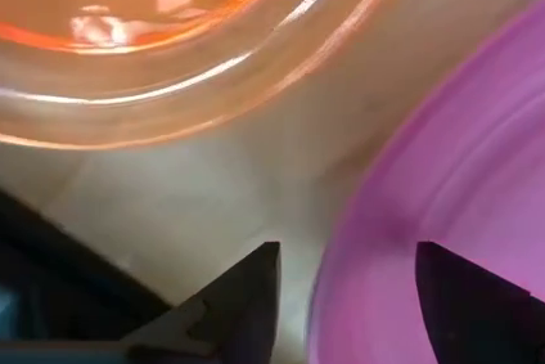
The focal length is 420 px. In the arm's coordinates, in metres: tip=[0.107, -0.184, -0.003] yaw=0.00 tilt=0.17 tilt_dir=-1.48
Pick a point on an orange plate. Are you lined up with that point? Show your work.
Orange plate: pixel (126, 27)
Going straight down, the gripper lands at: (343, 232)
Offset right in the picture ≈ -0.050 m
Offset up in the picture ≈ 0.056 m
Picture right, in the arm's axes = (cos(yaw), sin(yaw)) = (cos(0.00), sin(0.00)) = (1.000, 0.000)
Picture up, in the arm's axes = (-sin(yaw), cos(yaw)) = (0.000, 1.000)
Move = offset right · picture right + offset up · picture up = -0.050 · (1.000, 0.000) + 0.056 · (0.000, 1.000) = (-0.050, 0.056) m
Target = tip + move = (0.107, -0.184) + (-0.050, 0.056) = (0.057, -0.128) m
Distance to move = √((-0.050)² + 0.056²) = 0.075 m
Lined up (within 0.02 m)? 0.075 ≥ 0.02, so no
